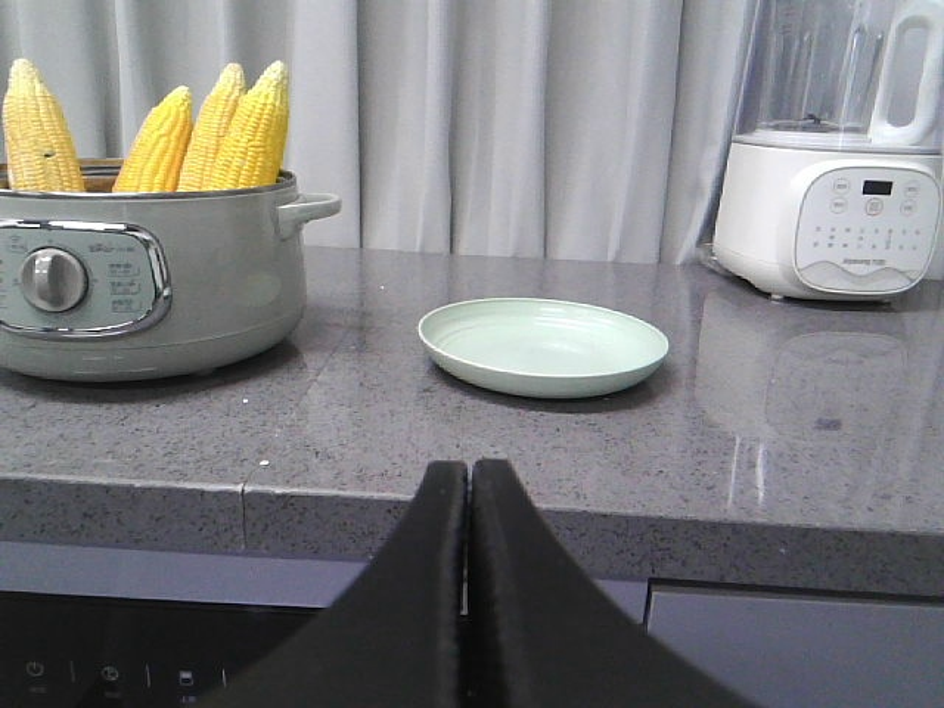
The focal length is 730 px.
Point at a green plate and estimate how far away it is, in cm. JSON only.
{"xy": [543, 345], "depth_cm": 61.3}
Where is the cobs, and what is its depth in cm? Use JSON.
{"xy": [221, 130], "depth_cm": 60.4}
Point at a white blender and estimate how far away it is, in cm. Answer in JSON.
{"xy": [832, 155], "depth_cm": 75.0}
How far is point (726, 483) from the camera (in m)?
0.413
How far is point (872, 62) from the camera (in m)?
0.773
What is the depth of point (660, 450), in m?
0.444
